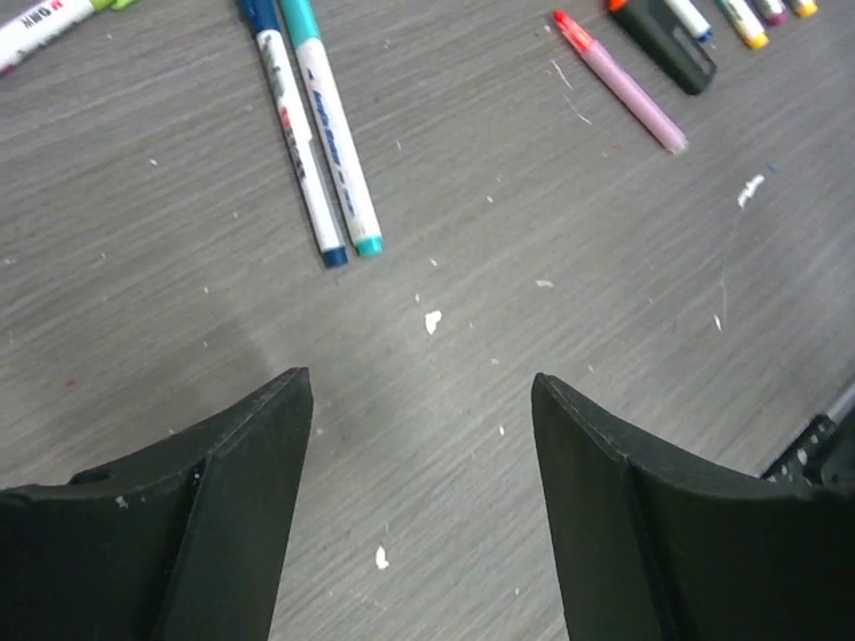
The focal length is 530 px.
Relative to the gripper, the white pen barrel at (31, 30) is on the left.
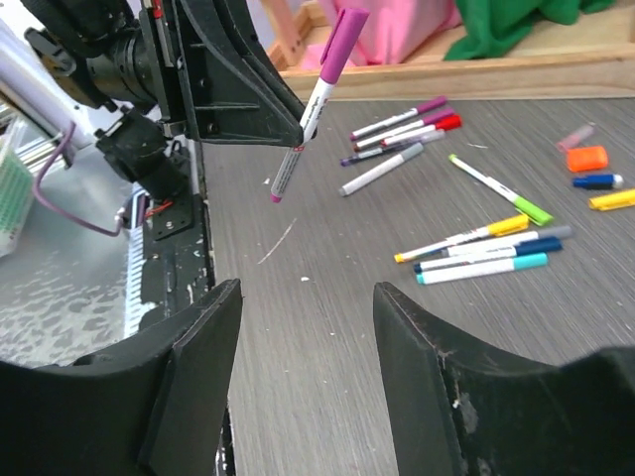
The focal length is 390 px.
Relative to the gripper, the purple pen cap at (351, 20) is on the right.
